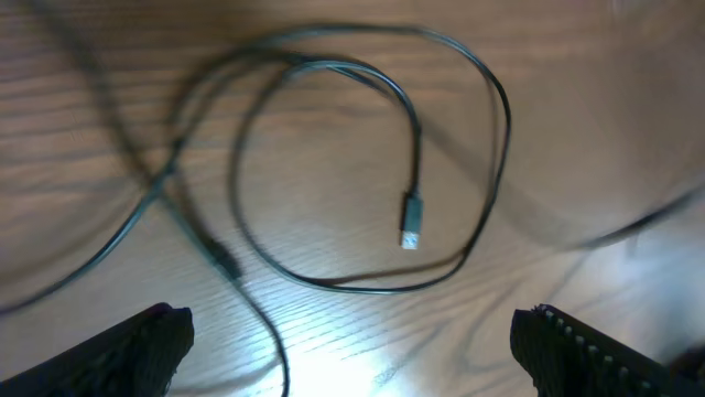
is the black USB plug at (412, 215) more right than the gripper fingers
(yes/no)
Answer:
yes
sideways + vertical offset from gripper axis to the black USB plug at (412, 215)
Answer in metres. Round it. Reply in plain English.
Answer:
The sideways and vertical offset from the gripper's axis to the black USB plug at (412, 215) is 0.05 metres right and 0.06 metres down.
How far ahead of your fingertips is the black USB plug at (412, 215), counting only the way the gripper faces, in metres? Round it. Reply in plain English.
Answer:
Measured along the approach axis, the fingertips are short of the black USB plug at (412, 215) by 0.18 metres.
